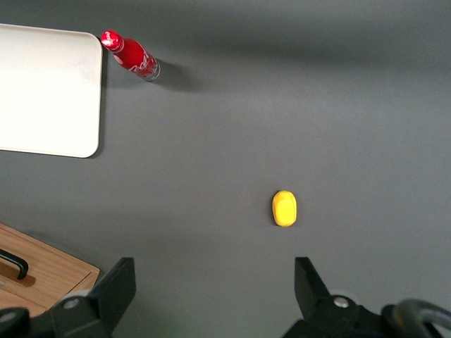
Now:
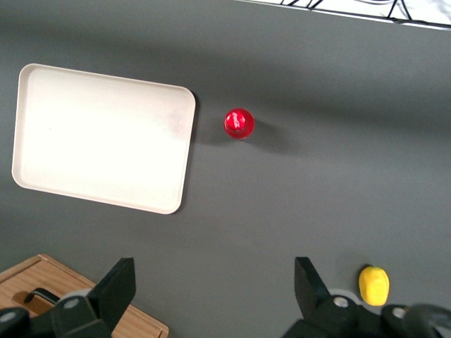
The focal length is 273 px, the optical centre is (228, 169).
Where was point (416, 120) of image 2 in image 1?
[308, 51]
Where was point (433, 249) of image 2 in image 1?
[336, 171]
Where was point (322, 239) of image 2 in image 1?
[235, 170]
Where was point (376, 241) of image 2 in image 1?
[285, 167]
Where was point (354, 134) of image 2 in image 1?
[253, 67]
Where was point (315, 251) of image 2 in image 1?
[229, 182]
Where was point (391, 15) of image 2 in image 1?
out of view
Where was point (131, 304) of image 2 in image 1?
[61, 250]
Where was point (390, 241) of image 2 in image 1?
[297, 167]
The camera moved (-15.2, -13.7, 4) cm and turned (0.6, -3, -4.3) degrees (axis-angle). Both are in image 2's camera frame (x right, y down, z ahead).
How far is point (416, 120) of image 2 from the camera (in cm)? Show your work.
In image 1: (308, 51)
Lens distortion: small
Without the rotation = (308, 51) rotated by (-0.6, 3, 4.3) degrees = (332, 59)
Disparity in x = 332 − 416 = -84 px
Pixels from centre = 332 − 228 = 104 px
Depth = (focal length × move right − pixels from centre × move ahead) ÷ disparity = (273 × (-15.2) − 104 × 4) ÷ (-84) = (-4149.6 − 416) ÷ (-84) = -4565.6 ÷ (-84) = 54.4 cm
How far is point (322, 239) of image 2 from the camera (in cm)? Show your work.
In image 1: (235, 170)
Lens distortion: small
Without the rotation = (235, 170) rotated by (-0.6, 3, 4.3) degrees = (249, 174)
Disparity in x = 249 − 322 = -73 px
Pixels from centre = 249 − 228 = 21 px
Depth = (focal length × move right − pixels from centre × move ahead) ÷ disparity = (273 × (-15.2) − 21 × 4) ÷ (-73) = (-4149.6 − 84) ÷ (-73) = -4233.6 ÷ (-73) = 58.0 cm
